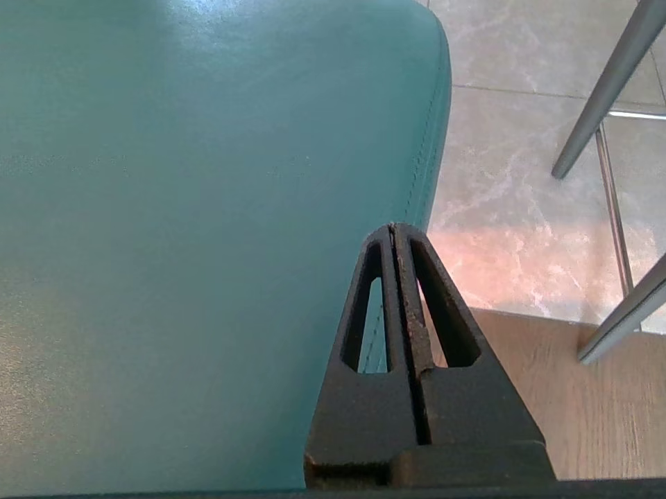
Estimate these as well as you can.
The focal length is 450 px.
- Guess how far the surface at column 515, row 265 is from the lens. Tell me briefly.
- It's roughly 854 millimeters from the lens.
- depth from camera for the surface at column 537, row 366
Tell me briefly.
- It's about 748 millimeters away.
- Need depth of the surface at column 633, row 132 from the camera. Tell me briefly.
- Maybe 1016 millimeters.
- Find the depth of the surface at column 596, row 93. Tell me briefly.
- Looks like 769 millimeters.
